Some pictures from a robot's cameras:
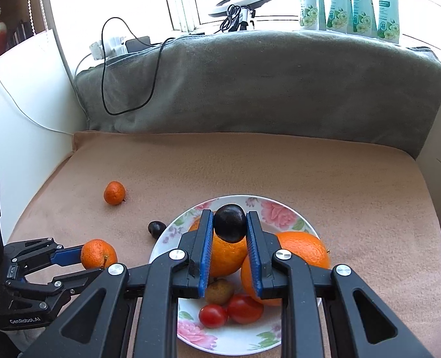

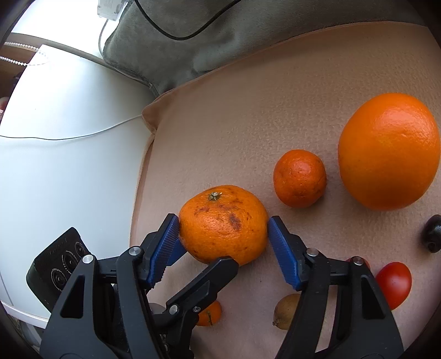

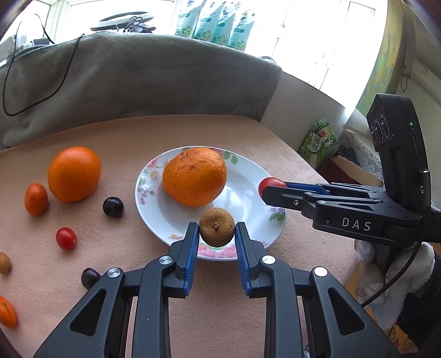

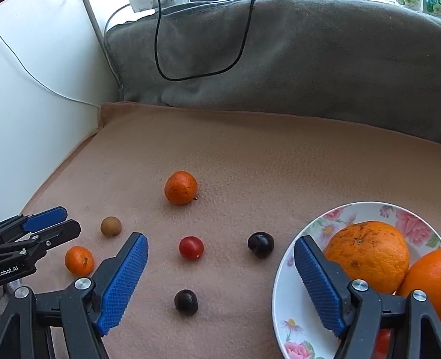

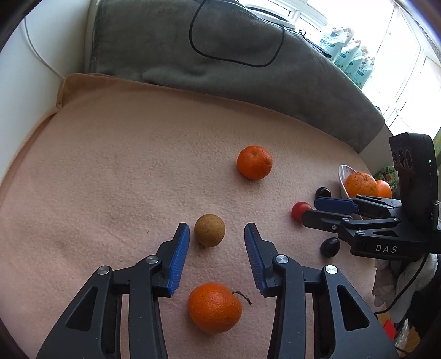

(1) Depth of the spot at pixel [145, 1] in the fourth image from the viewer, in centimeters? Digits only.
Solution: 31.0
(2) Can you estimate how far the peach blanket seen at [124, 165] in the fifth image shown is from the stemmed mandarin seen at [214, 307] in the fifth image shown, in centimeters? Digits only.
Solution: 14.9
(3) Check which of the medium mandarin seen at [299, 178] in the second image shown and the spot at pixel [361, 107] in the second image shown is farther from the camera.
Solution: medium mandarin seen at [299, 178] in the second image shown
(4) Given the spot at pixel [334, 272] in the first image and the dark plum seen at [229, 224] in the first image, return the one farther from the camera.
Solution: dark plum seen at [229, 224] in the first image
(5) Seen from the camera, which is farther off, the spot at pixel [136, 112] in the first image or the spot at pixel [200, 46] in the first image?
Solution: spot at pixel [136, 112] in the first image
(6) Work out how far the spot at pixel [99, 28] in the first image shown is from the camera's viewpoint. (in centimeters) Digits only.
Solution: 42.1
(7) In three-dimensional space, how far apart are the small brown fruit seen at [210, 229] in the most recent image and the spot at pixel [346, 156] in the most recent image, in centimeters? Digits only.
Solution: 46.1
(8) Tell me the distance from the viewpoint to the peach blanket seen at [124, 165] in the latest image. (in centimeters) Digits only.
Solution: 15.4
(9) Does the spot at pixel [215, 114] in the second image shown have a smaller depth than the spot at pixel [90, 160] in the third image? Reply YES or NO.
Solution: NO
